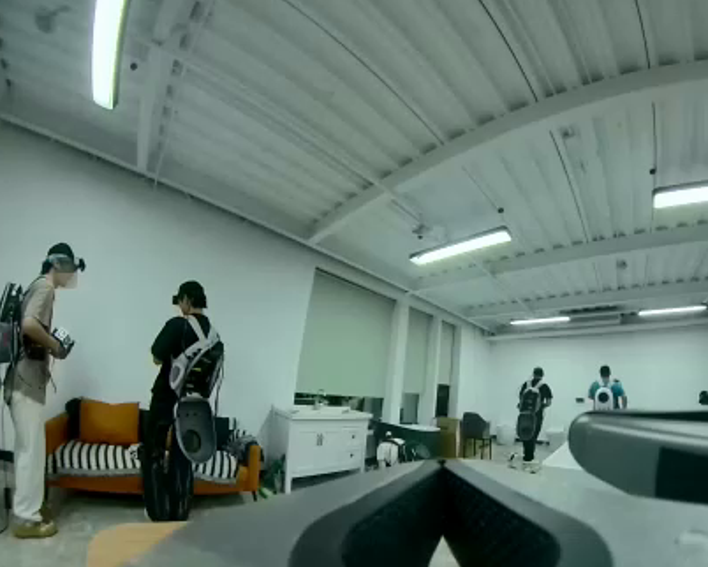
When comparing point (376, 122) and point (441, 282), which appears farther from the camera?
point (441, 282)

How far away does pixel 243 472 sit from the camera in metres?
1.77

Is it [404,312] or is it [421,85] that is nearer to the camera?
[421,85]

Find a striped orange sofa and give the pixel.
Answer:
(101,448)

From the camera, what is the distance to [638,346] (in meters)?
2.75

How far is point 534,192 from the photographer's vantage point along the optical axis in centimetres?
186.7

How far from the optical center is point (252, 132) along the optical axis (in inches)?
79.68

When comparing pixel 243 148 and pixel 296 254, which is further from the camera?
pixel 296 254

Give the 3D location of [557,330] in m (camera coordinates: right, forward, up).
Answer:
(3.552, 3.721, -0.749)

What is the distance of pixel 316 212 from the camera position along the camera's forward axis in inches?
114.75

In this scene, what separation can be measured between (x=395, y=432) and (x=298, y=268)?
7.268 ft

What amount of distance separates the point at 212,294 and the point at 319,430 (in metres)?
1.67

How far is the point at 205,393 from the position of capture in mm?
1720

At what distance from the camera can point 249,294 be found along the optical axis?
2.82 metres

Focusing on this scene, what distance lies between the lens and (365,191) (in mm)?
2414

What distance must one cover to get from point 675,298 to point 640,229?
1967mm

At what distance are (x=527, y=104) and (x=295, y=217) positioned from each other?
8.062 feet

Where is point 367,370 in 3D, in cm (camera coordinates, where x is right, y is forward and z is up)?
(15.3, 362.3, -121.7)
